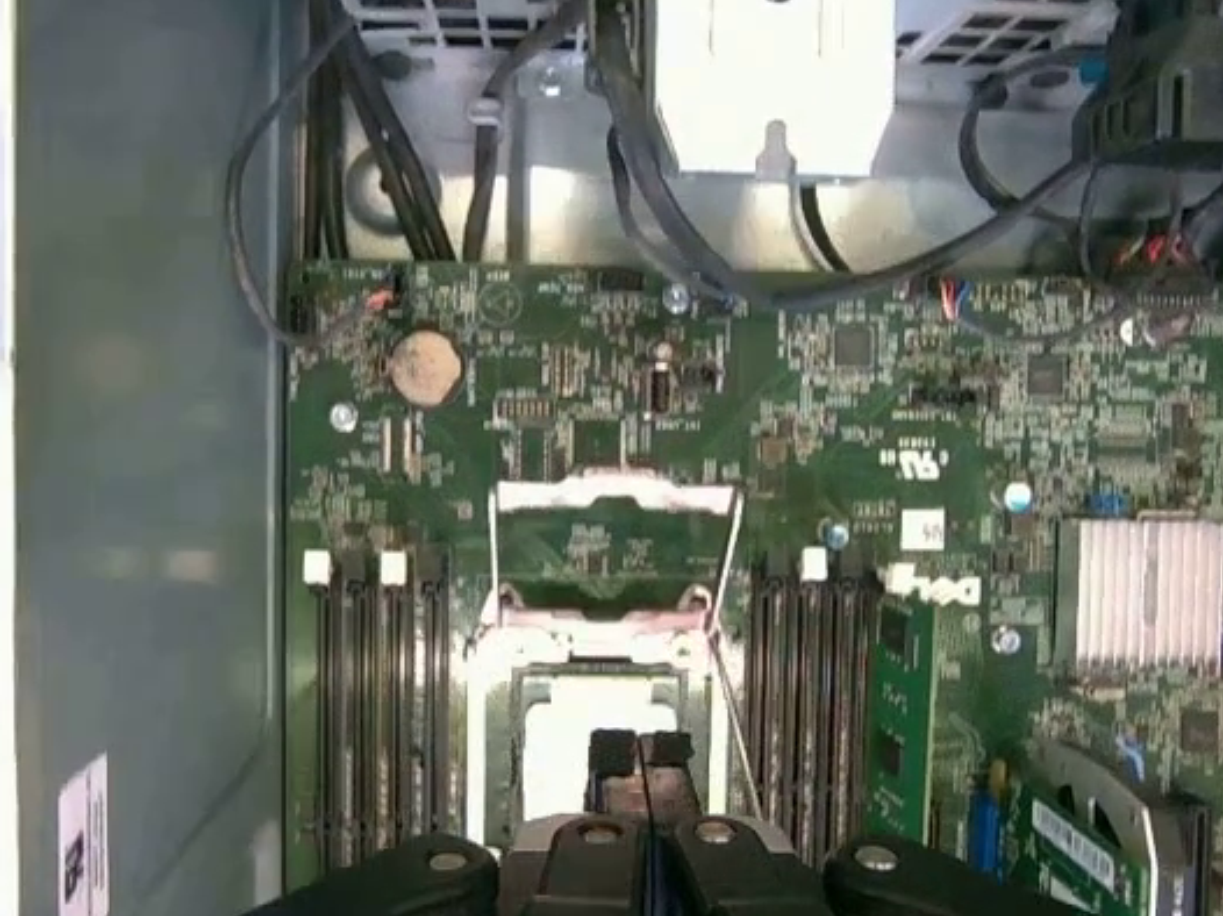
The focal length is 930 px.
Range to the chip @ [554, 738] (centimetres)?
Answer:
26.0 centimetres.
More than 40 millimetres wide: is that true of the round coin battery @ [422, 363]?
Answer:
Nope.
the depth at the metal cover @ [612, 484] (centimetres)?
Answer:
Approximately 26.6 centimetres.
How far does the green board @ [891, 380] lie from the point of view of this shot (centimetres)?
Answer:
Somewhere near 26.8 centimetres.
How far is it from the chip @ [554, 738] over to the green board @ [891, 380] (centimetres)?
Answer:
That's roughly 14.1 centimetres.
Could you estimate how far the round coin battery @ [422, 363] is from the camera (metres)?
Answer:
Maybe 0.257 metres.
